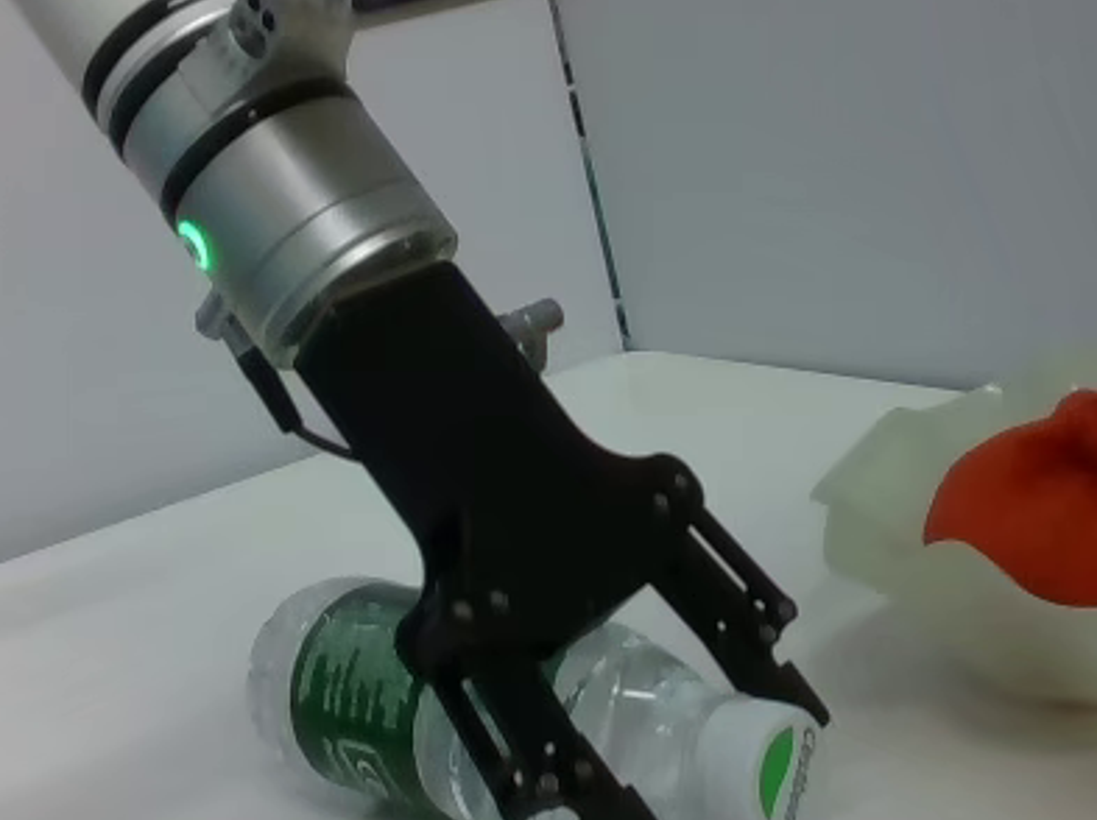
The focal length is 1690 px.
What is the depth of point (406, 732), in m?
0.427
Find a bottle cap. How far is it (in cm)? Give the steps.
Pixel: (760, 748)
Opposite edges: (700, 768), (811, 779)
Apparent size = √((811 - 700)² + (779 - 768)²) = 112 px
True size ≈ 2.6 cm
Depth = focal length × true size / apparent size = 1690 × 2.6 / 112 = 39.2 cm
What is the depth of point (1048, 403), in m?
0.542
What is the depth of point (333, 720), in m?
0.448
